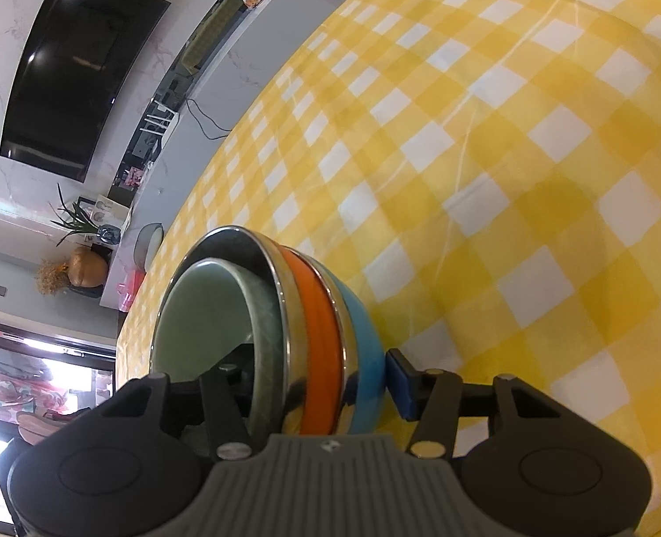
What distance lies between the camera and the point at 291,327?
0.314 ft

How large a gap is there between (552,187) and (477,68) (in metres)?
0.106

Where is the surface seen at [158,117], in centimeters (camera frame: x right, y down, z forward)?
(-96.2, -85.1, 153.0)

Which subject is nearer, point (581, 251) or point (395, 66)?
point (581, 251)

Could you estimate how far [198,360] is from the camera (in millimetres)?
163

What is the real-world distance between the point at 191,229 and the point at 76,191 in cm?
197.2

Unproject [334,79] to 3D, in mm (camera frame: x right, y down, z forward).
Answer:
(3, -192, 296)

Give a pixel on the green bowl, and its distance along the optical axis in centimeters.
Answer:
(204, 315), 16.2 centimeters

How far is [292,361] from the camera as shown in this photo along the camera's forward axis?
92mm

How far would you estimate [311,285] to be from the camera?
0.378 ft

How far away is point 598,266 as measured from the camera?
11.0 cm

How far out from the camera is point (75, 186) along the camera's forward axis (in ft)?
5.398

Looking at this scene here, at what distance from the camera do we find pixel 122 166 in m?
1.730

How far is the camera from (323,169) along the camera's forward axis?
26.5cm

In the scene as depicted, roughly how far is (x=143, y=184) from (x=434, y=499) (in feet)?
6.770

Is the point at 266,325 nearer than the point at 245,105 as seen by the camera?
Yes

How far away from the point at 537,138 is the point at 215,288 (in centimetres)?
18.6

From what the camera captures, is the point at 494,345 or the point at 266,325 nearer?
the point at 266,325

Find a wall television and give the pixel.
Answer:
(73,82)
